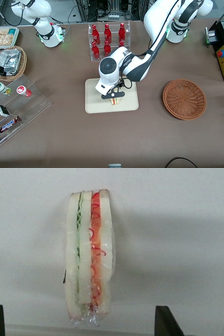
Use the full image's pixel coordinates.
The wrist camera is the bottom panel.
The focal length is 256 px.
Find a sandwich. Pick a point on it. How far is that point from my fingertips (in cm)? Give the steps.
Where the fingertips would meet: at (81, 308), depth ~ 16.3 cm
Sandwich: at (89, 259), depth ~ 26.0 cm
Forward = object depth - fingertip depth = 26.0 - 16.3 = 9.7 cm
Right of the fingertips ~ 0.1 cm
Down from the fingertips ~ -1.9 cm
Total distance = sqrt(forward**2 + right**2 + down**2) = sqrt(9.7**2 + 0.1**2 + (-1.9)**2) = 9.9 cm
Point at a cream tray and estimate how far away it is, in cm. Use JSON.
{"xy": [7, 216], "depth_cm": 32.3}
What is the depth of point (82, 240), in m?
0.272
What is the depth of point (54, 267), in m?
0.338
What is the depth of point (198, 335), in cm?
35.8
